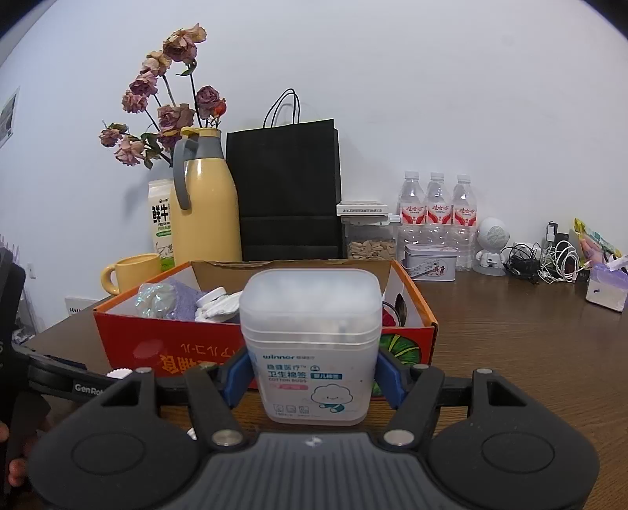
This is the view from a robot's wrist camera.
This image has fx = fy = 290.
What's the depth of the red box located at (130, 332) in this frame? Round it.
23 centimeters
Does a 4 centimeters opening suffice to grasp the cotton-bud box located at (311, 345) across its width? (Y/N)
N
